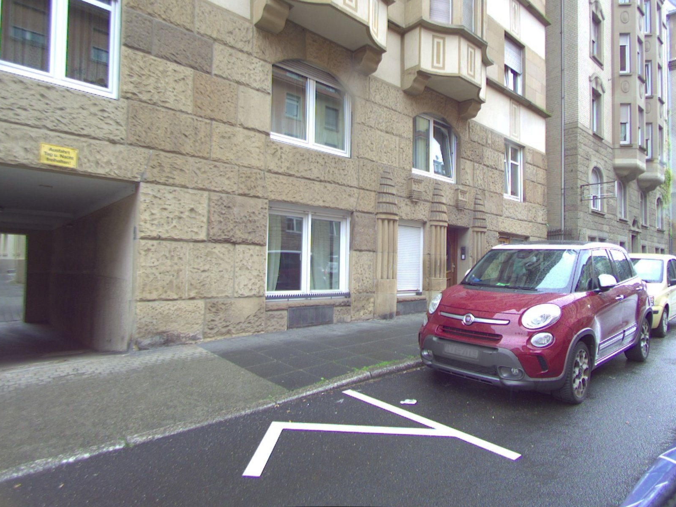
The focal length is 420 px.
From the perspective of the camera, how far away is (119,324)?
647 cm

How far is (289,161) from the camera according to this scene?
24.4 ft

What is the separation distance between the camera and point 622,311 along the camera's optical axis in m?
5.19

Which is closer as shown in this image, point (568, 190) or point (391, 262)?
point (391, 262)

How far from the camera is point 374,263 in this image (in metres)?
8.89

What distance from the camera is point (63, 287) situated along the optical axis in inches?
420

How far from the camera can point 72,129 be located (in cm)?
528

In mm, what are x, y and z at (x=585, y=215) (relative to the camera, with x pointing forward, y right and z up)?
(16779, 9893, 1458)

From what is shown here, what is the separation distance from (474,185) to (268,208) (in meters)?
6.56

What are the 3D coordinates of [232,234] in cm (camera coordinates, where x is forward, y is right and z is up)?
(672, -170, 29)

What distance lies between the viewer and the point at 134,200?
6072 mm

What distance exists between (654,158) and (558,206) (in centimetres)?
924

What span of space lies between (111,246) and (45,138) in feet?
7.55

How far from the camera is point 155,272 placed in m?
5.99

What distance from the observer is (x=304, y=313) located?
7924 millimetres

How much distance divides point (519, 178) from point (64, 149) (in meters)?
12.8

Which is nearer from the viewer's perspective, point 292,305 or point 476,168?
point 292,305

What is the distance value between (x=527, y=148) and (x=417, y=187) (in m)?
6.13

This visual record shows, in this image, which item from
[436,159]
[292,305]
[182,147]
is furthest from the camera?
[436,159]

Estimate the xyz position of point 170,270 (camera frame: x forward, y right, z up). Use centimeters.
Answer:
(610, -245, -24)

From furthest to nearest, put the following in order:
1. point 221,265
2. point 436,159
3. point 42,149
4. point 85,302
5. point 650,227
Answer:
point 650,227 > point 436,159 > point 85,302 > point 221,265 > point 42,149

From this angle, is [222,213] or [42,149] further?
[222,213]

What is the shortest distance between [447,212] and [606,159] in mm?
12237
